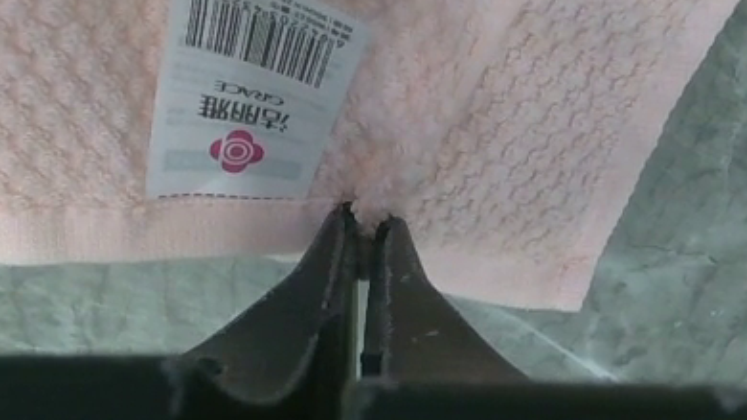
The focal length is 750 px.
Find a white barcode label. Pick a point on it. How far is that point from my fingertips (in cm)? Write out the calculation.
Where the fingertips would meet: pixel (373, 232), depth ≈ 14.9 cm
White barcode label: pixel (249, 75), depth ≈ 13.3 cm
Ahead = object depth - fingertip depth = 13.3 - 14.9 = -1.6 cm
Right of the fingertips ≈ -2.1 cm
Down from the fingertips ≈ -3.0 cm
Total distance = √(ahead² + right² + down²) = √((-1.6)² + (-2.1)² + (-3.0)²) = 4.0 cm
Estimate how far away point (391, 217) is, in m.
0.14
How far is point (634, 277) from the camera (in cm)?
17.2
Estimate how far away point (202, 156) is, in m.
0.14
